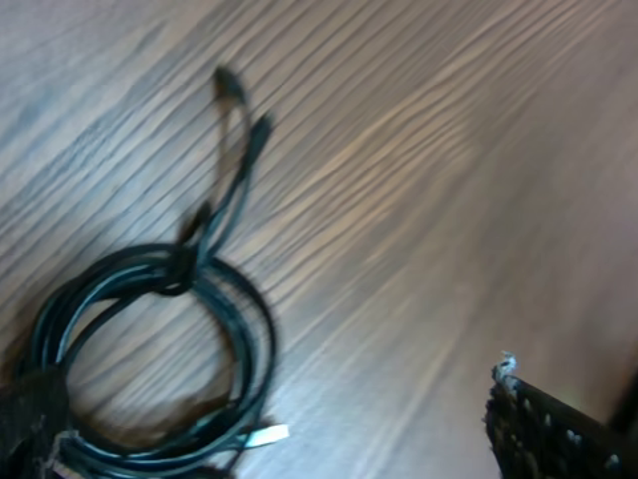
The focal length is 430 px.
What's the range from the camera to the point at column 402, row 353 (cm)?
Roughly 31.0 centimetres from the viewpoint.

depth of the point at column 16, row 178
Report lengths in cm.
It's 19.6 centimetres away.

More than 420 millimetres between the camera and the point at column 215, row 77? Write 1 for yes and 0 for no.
0

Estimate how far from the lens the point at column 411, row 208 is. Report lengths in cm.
Roughly 31.4 centimetres.

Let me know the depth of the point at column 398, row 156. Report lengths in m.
I'd estimate 0.308 metres.

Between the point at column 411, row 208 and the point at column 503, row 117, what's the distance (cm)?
approx 12.2 centimetres

